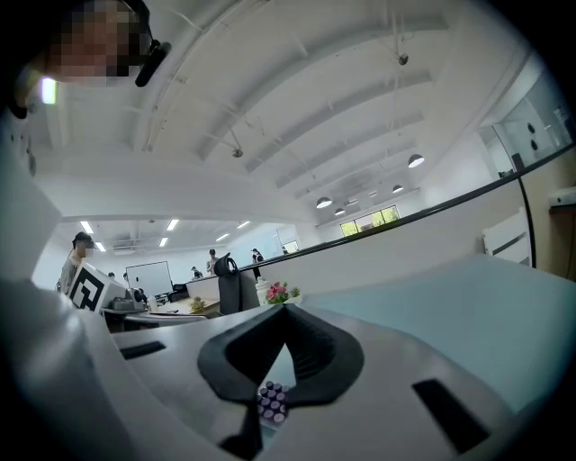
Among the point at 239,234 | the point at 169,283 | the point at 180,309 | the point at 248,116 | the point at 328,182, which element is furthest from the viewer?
the point at 239,234

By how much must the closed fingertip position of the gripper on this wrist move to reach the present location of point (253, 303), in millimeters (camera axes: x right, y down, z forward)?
(-243, 443, 794)

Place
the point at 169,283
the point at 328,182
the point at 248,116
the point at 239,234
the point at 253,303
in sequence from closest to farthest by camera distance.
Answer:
the point at 253,303 < the point at 248,116 < the point at 169,283 < the point at 328,182 < the point at 239,234

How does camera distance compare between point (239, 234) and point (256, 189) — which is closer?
point (256, 189)

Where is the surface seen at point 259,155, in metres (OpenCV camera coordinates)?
(-0.733, -2.046, 3.166)

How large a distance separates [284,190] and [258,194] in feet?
4.353

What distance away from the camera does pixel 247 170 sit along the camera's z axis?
137.68 inches

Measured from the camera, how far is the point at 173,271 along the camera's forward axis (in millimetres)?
4482

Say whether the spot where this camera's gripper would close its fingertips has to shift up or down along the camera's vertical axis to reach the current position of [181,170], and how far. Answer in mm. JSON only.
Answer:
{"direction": "up", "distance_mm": 1323}

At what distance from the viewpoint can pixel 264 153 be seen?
10.385 ft

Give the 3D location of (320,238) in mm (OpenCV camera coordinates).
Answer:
(1398, 145, 5712)

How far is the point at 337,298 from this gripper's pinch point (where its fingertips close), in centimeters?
57.3

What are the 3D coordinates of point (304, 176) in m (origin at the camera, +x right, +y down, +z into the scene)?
(0.566, -1.990, 4.438)

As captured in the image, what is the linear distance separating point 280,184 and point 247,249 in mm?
2923

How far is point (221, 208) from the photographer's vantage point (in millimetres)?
2821

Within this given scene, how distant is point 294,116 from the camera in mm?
2329

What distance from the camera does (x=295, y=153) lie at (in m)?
3.447

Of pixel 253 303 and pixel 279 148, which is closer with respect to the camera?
pixel 253 303

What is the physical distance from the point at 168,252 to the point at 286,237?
4.967 meters

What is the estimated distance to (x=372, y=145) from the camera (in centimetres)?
340.1

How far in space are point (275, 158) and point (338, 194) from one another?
3.424 meters

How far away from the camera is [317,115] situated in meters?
2.411

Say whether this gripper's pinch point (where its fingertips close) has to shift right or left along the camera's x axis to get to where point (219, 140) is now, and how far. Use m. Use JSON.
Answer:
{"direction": "left", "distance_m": 1.127}

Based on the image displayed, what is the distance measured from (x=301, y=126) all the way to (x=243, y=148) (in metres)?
1.434

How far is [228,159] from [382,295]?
363.2 cm

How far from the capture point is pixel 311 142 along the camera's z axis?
10.456 ft

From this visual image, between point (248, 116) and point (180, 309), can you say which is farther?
point (248, 116)
